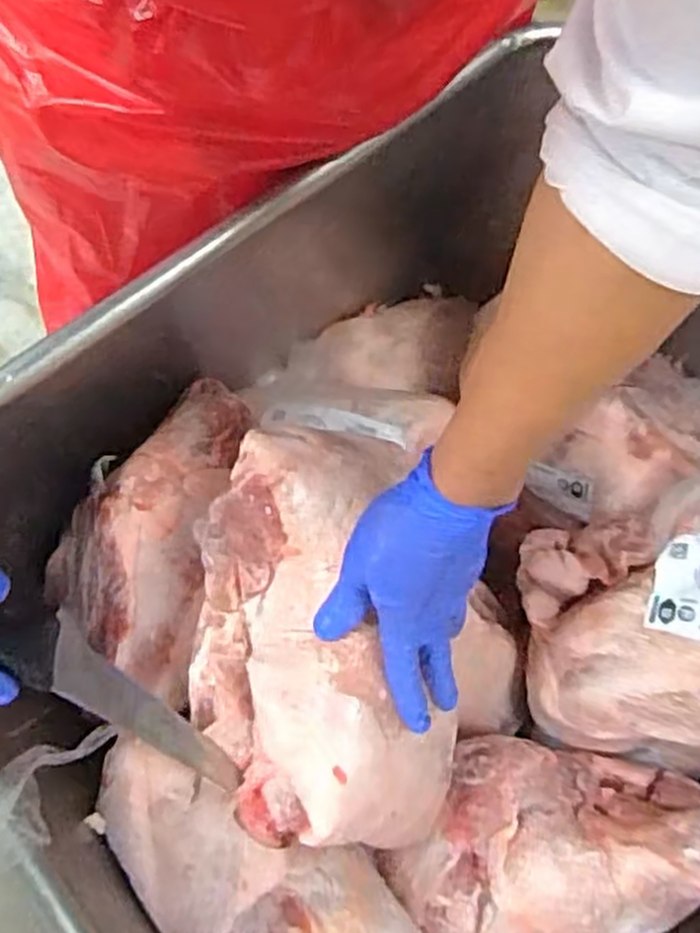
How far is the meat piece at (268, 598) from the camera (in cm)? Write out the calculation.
Edge pixels: (329, 434), (318, 846)
Physical size ≈ 28.9 cm
Size in pixels = √((329 - 318)² + (846 - 434)²) = 412 px
Focal length ≈ 780 px
Depth = focal length × physical size / size in pixels = 780 × 28.9 / 412 = 54.7 cm
